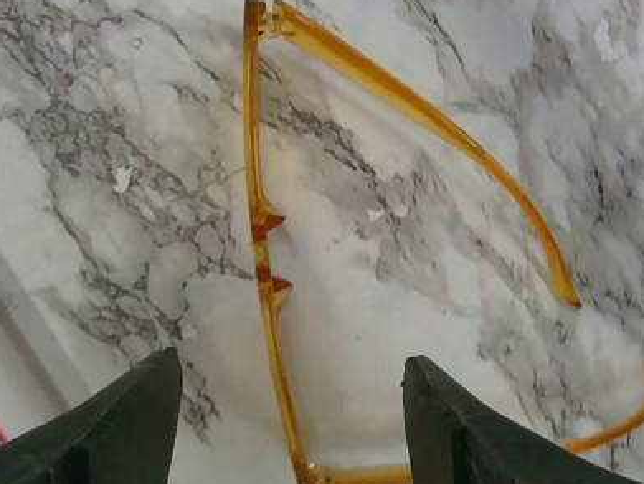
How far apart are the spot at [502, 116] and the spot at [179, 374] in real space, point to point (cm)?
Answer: 14.4
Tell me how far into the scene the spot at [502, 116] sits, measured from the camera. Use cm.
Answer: 23.6
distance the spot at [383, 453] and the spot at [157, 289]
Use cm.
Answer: 9.6
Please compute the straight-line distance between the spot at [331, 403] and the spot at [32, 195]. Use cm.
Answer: 12.2
